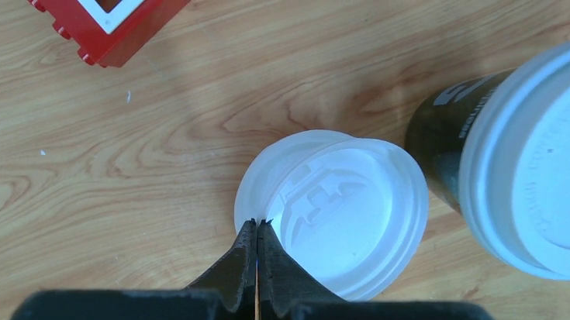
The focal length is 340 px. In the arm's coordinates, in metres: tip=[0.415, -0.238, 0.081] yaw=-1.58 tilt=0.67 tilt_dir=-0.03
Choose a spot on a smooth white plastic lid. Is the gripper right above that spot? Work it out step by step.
Smooth white plastic lid: pixel (521, 173)
Going straight down, the gripper lands at: (256, 193)
Offset right in the image ~ 0.085 m
Offset up in the image ~ 0.033 m
Image right, in the arm's axes = (cos(yaw), sin(yaw)) = (cos(-1.58), sin(-1.58)) = (-0.009, -1.000)
Image up, in the arm's axes = (-sin(yaw), cos(yaw)) = (1.000, -0.009)
Move = offset right * image right + offset up * image up = 0.085 * (-0.009, -1.000) + 0.033 * (1.000, -0.009) = (0.032, -0.085) m
Target = tip + move = (0.415, -0.238) + (0.032, -0.085) = (0.447, -0.323) m
Distance to move = sqrt(0.032**2 + (-0.085)**2) = 0.091 m
Lined up (within 0.02 m)? 0.091 >= 0.02, so no
